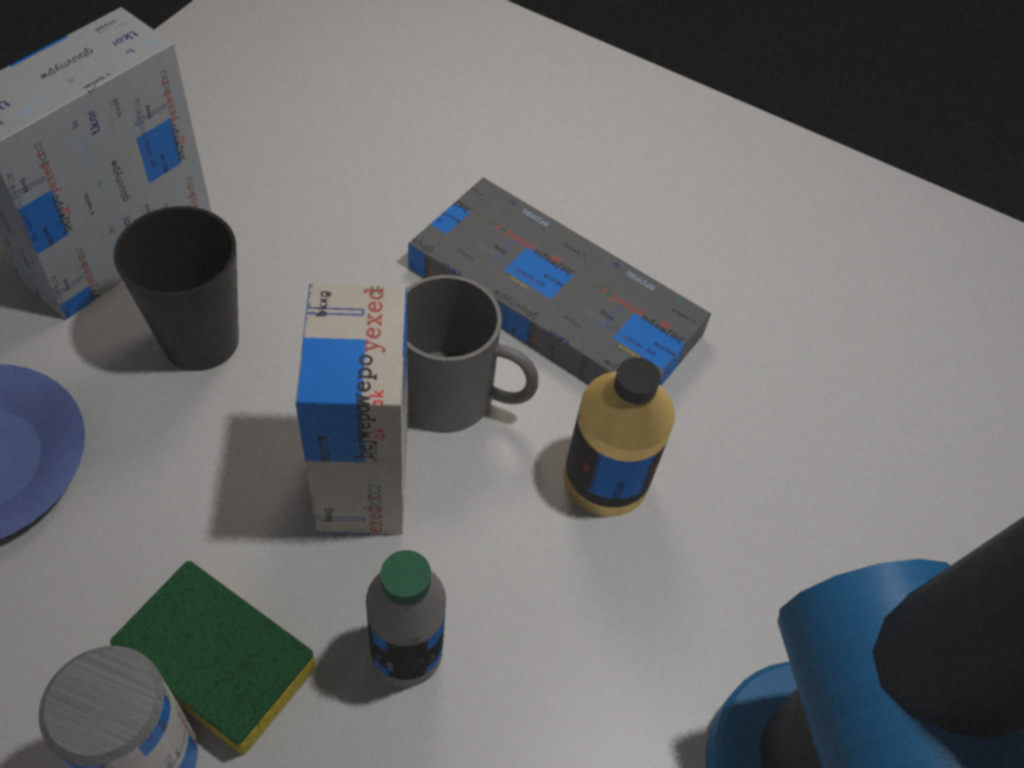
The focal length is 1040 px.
Q: Along the viewing direction, how far away is the bottle near (406, 619)? Use inches.
A: 24.7 inches.
Q: Which is at a greater distance from the camera, the sponge near (218, 655) or the cup near (179, 265)?
A: The cup.
Q: How much distance separates the camera from the box near (355, 406)? Use inches.
A: 24.8 inches.
Q: Judging from the image, how far is the cup near (179, 265) from the sponge near (218, 655)? Use inches.
A: 12.5 inches.
Q: Work out how far the spot at pixel (906, 162) is from the camera's viewpoint. Use inches.
A: 82.5 inches.
Q: Is it the spot at pixel (372, 310) or the spot at pixel (123, 200) that's farther from the camera?
A: The spot at pixel (123, 200).
Q: how about the spot at pixel (285, 285), is it farther than 22 inches from the camera
(Y/N)
A: Y.
